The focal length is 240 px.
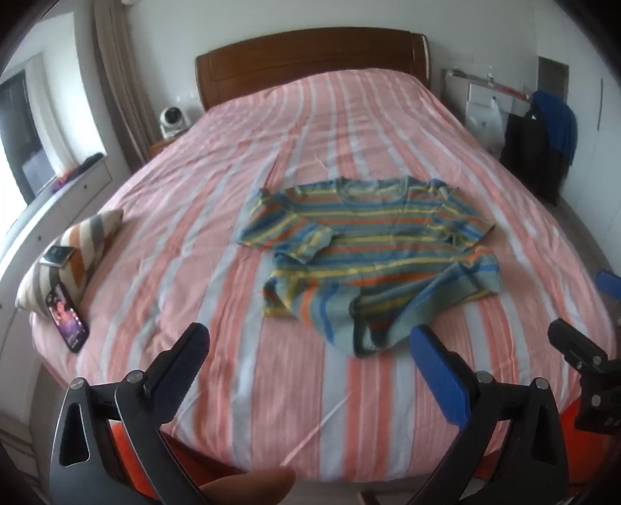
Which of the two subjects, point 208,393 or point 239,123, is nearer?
point 208,393

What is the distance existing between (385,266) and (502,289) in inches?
8.01

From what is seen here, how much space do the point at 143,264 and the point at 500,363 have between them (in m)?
0.654

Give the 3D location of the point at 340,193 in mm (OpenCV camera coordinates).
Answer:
(70, -144, 518)

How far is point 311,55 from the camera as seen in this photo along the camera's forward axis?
4.246ft

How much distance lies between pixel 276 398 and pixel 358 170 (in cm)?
54.3

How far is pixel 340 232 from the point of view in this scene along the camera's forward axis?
16.57 inches

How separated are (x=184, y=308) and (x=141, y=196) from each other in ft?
2.081

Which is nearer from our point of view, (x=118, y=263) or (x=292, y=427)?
(x=292, y=427)

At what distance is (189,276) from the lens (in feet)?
1.288

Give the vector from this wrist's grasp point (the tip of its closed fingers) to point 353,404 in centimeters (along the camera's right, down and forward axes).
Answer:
(5.0, 12.7, 9.8)

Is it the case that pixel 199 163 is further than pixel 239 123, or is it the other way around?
pixel 239 123

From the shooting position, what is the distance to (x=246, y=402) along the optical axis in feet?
0.805

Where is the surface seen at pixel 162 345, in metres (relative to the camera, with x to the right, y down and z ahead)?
(-0.220, 0.131, 0.298)

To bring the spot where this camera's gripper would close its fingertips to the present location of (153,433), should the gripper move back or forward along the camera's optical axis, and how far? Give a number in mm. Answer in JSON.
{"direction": "back", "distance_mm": 89}

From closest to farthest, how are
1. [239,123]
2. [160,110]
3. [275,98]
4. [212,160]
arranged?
[212,160], [239,123], [275,98], [160,110]

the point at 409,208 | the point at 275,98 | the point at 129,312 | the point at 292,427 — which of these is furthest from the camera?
the point at 275,98

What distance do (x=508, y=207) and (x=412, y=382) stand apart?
0.473 m

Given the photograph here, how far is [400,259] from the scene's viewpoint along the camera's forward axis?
0.344m

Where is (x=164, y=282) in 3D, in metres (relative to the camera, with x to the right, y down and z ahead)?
(-0.268, 0.046, 0.389)

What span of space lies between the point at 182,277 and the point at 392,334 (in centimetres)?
35.7

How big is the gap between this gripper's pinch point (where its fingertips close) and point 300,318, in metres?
0.165

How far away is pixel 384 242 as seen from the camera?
1.269 ft

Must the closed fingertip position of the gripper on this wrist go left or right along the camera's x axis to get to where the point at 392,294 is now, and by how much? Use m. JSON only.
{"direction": "right", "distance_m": 0.103}

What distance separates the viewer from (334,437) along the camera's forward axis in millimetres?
211

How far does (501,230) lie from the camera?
1.236ft

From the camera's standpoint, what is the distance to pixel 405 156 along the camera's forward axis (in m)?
0.634
